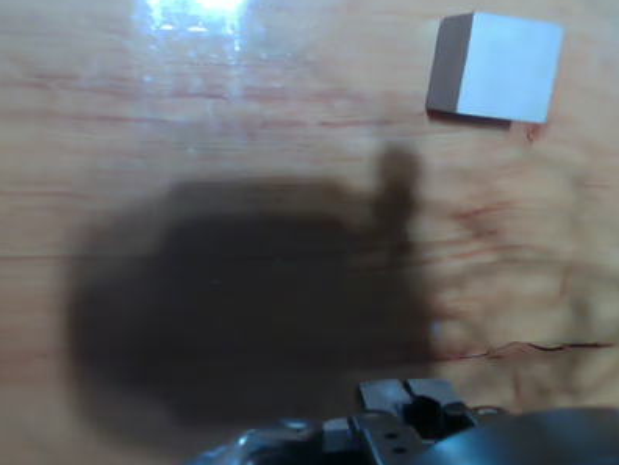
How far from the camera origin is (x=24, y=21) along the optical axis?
37.1 centimetres

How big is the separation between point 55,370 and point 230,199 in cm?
14.6

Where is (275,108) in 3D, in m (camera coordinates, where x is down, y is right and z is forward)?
(-0.070, -0.019, 0.402)

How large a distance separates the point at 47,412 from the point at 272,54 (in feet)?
0.822

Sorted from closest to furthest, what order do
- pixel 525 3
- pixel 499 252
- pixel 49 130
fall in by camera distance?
pixel 49 130, pixel 525 3, pixel 499 252

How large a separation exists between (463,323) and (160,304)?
0.619 ft

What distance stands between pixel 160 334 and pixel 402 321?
0.149 metres

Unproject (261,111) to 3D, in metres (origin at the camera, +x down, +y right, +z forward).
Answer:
(-0.068, -0.027, 0.401)

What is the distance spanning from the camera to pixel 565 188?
1.445 ft

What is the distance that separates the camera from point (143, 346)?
421mm

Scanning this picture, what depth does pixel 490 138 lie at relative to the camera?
0.426 meters

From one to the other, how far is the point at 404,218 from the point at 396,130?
0.173 feet

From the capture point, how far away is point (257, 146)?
1.330 feet

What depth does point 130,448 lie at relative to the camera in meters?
0.434

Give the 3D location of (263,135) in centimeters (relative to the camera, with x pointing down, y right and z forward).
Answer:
(-5.6, -2.6, 40.4)

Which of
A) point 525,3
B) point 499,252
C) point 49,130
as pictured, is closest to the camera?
point 49,130

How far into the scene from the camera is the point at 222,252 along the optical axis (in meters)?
0.416

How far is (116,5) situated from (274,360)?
22.4cm

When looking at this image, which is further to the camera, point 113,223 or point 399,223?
point 399,223

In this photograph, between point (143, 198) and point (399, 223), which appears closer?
point (143, 198)

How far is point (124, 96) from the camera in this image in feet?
1.273

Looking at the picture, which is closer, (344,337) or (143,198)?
(143,198)

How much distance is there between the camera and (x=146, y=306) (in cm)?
41.6
